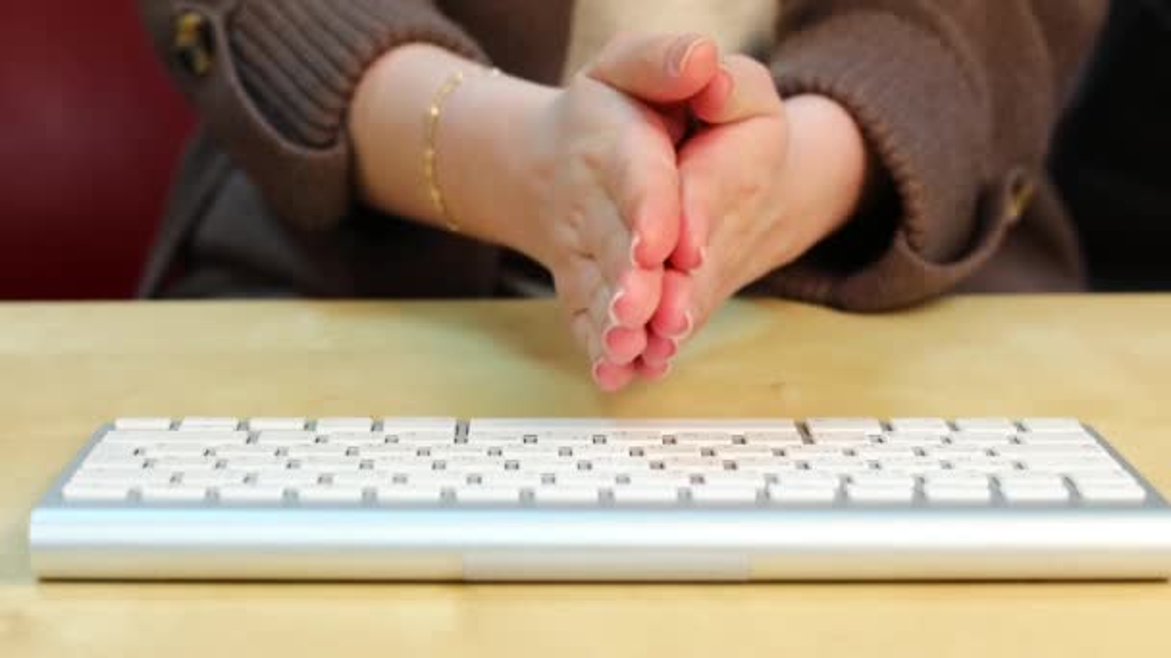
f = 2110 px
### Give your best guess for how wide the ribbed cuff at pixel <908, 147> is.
~10.6 cm

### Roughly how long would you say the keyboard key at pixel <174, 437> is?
~4.1 cm

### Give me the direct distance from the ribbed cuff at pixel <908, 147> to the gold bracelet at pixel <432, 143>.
~17.2 cm

